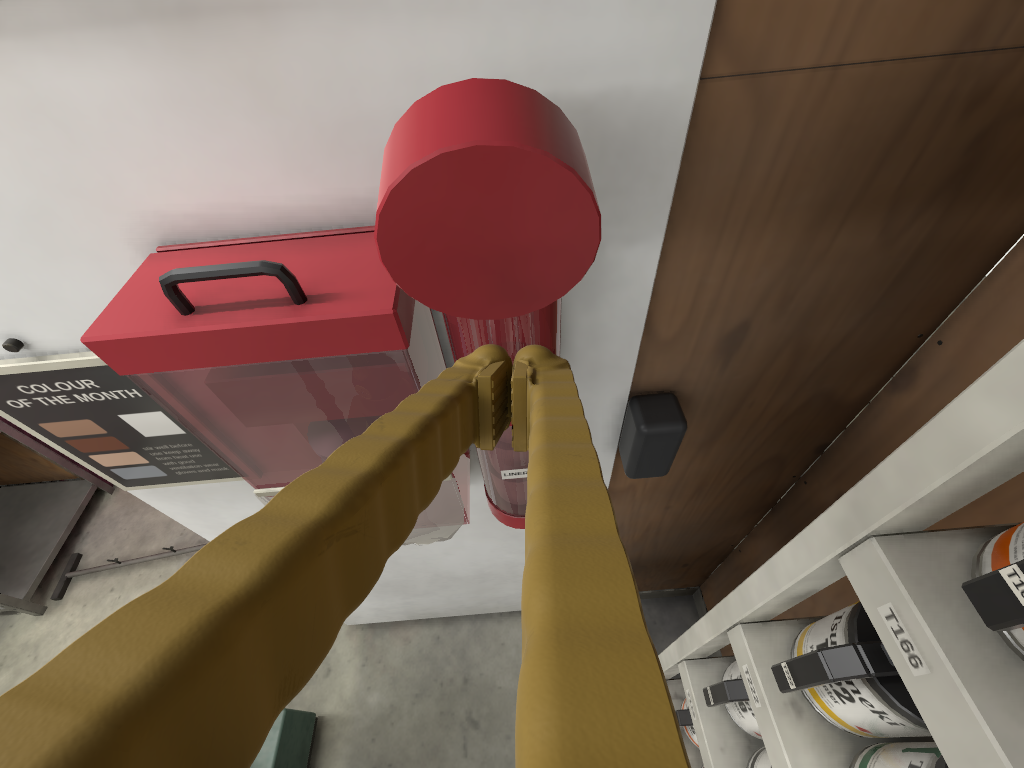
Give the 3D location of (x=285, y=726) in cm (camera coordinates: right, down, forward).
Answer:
(-70.6, 106.7, 135.9)

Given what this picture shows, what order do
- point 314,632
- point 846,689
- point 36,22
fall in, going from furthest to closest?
point 846,689 → point 36,22 → point 314,632

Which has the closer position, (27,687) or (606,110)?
(27,687)

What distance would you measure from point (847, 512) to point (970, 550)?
2.80 inches

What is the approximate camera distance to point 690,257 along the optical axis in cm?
53.1

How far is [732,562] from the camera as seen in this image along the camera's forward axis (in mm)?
1401

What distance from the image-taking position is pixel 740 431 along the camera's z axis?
84.5 cm

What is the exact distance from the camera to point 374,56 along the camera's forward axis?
34.9 cm

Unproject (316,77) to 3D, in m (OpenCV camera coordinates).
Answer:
(-0.160, -0.251, 0.358)

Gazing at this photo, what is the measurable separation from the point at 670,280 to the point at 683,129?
188mm

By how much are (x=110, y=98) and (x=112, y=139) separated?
0.120 feet

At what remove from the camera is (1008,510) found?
0.581m

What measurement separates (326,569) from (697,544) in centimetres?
145.3

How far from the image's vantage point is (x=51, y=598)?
1907 mm

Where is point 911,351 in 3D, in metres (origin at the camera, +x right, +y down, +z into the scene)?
(0.635, -0.052, 0.693)

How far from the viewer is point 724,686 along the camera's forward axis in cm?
59.6

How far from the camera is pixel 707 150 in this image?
43.5 cm

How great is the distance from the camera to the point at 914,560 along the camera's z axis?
293 millimetres

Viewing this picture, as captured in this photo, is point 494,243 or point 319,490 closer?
point 319,490

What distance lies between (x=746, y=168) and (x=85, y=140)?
621 millimetres

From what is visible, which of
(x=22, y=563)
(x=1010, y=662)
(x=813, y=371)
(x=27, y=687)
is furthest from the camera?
(x=22, y=563)

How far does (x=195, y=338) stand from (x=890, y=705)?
66.2cm

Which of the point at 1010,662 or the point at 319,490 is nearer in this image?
the point at 319,490
